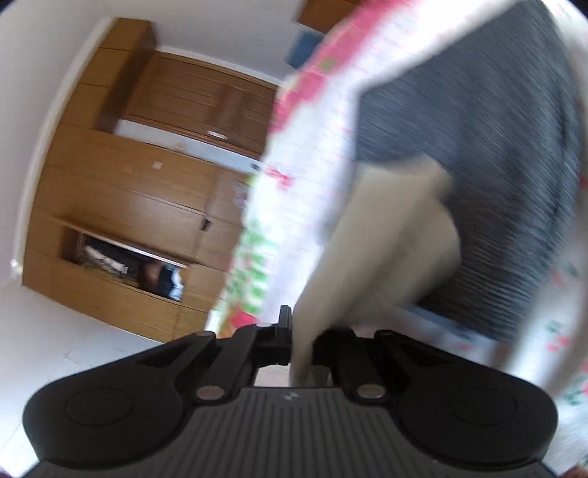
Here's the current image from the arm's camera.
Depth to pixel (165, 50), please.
That's 2.239m.
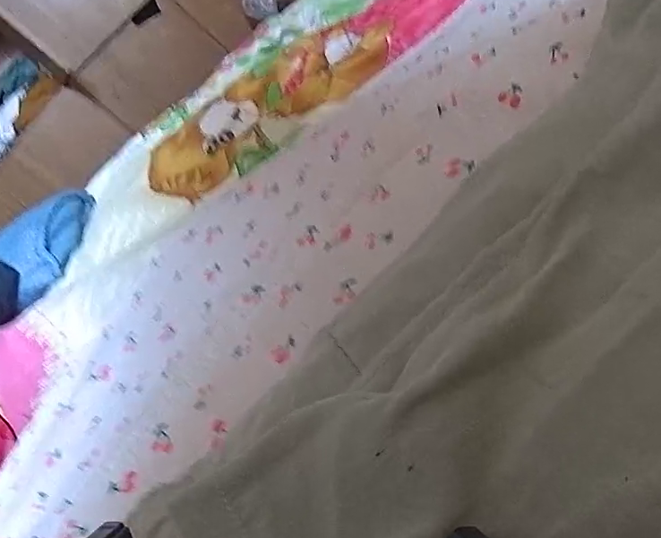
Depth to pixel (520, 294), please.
That's 0.200m.
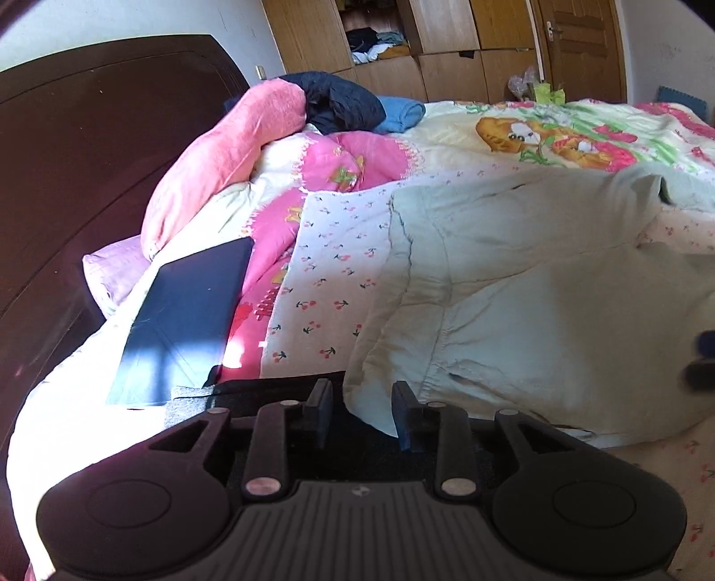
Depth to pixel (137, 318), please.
That's 0.356m.
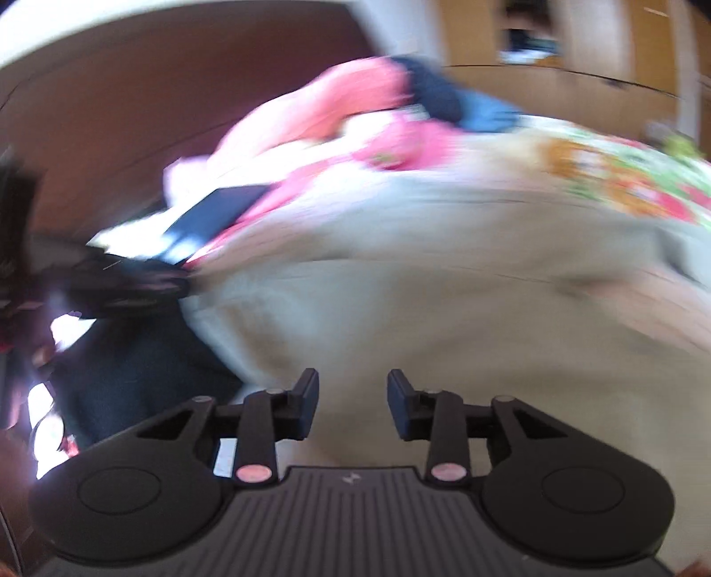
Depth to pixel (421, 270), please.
That's 0.309m.
